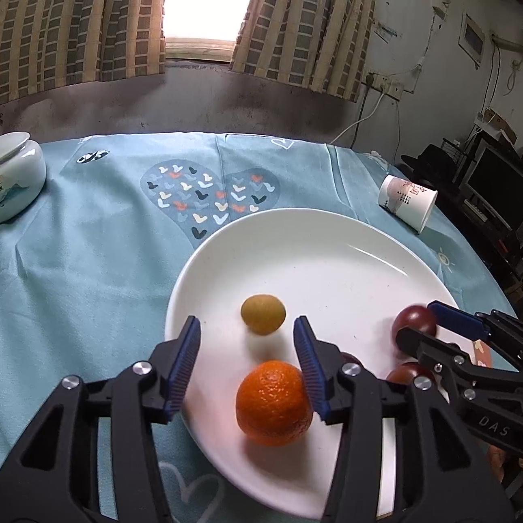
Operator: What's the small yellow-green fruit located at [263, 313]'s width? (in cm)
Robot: 2.7 cm
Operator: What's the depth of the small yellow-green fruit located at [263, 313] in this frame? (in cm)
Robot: 15.0 cm
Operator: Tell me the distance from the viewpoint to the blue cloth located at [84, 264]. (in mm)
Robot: 176 mm
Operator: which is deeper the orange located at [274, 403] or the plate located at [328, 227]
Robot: The plate
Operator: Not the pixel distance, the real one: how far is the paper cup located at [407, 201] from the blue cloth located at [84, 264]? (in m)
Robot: 0.394 m
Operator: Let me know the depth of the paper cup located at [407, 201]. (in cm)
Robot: 29.7 cm
